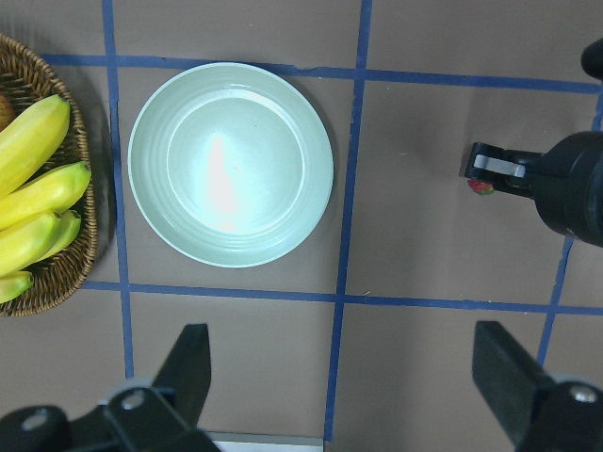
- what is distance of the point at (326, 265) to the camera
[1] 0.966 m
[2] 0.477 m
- [2] 0.477 m
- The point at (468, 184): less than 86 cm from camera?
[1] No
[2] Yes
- [2] Yes
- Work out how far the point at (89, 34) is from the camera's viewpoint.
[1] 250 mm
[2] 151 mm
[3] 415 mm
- [3] 415 mm
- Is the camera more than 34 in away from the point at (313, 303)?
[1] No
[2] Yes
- [1] No
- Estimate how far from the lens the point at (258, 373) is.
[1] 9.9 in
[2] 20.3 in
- [2] 20.3 in
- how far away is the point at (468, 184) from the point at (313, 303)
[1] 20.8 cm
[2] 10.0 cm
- [1] 20.8 cm
